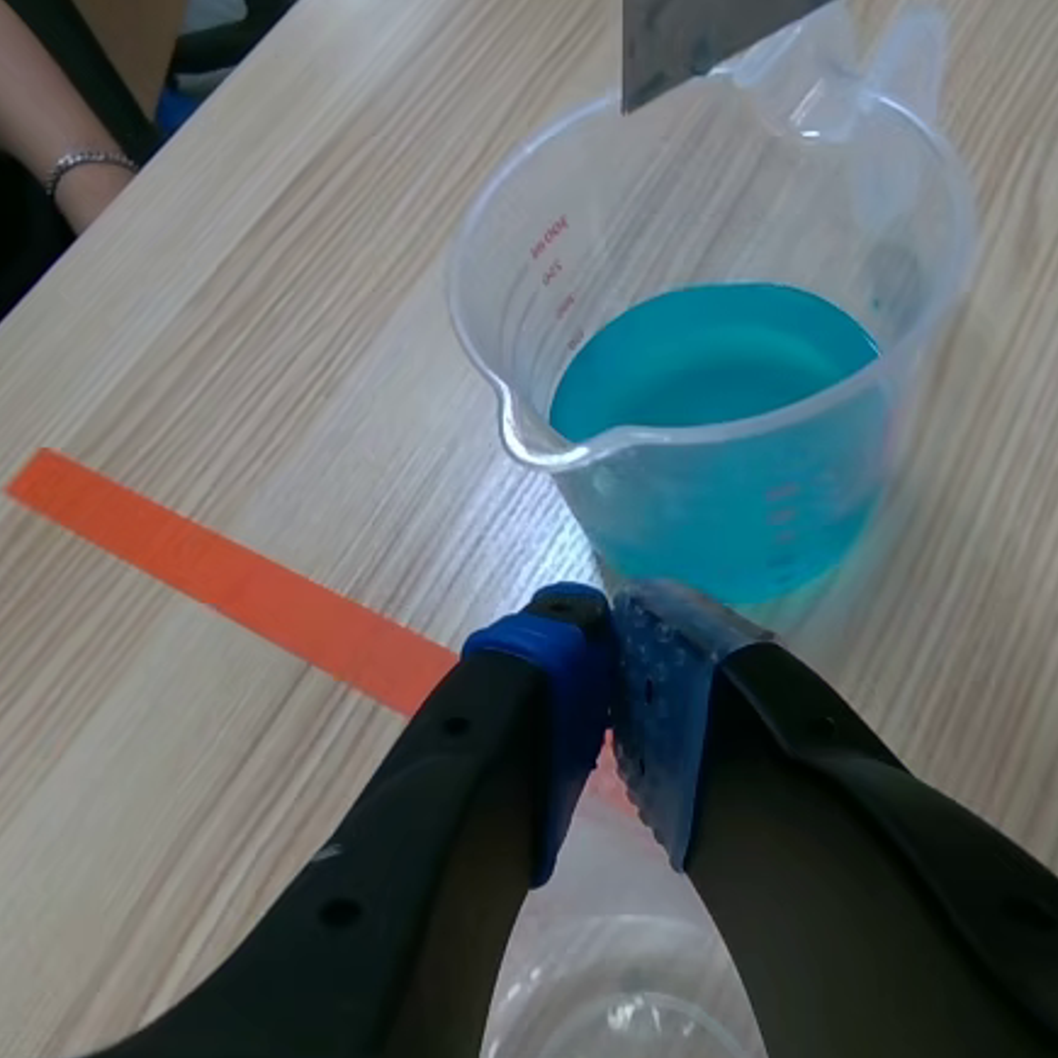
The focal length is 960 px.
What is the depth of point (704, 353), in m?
0.246
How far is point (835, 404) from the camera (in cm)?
15.4
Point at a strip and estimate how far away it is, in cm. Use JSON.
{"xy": [351, 643], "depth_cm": 25.4}
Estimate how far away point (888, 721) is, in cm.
21.1
